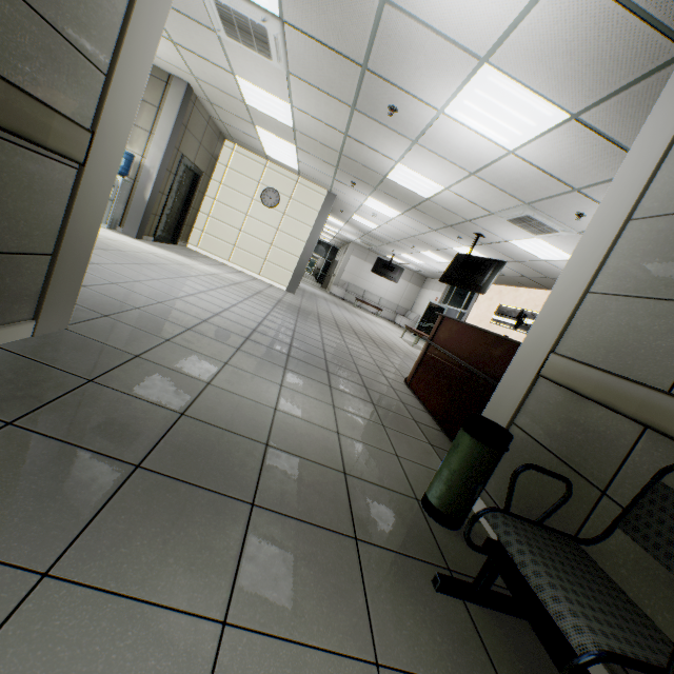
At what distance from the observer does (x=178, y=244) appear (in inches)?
376

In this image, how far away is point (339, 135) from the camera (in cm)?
589

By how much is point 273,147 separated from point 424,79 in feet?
19.3

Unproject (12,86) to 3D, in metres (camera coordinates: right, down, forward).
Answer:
(-1.21, -0.93, 1.26)

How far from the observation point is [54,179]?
167 cm

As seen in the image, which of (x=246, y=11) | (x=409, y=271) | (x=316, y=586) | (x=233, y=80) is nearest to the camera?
(x=316, y=586)

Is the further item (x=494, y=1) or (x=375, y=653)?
(x=494, y=1)

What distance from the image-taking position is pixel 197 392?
2.18 m

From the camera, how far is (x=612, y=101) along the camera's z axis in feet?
9.16

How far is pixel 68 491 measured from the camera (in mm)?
1155

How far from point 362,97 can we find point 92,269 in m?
3.93

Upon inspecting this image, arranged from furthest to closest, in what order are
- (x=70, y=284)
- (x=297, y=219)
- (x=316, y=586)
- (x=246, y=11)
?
1. (x=297, y=219)
2. (x=246, y=11)
3. (x=70, y=284)
4. (x=316, y=586)

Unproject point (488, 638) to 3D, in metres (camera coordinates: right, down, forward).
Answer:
(0.60, 1.20, 1.34)

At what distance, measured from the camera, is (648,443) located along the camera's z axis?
4.95 feet

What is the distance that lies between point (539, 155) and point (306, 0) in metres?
2.95

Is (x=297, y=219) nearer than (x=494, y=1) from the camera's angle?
No

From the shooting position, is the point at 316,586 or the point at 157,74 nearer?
the point at 316,586

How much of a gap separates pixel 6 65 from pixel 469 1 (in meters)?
2.95

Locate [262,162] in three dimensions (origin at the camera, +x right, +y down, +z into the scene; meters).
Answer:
(-2.19, -5.13, 9.92)

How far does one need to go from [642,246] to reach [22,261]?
11.0 ft

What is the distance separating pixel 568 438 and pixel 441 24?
10.9 ft

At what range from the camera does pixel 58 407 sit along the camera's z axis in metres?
1.51

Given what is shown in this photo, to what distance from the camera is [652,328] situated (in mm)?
1694
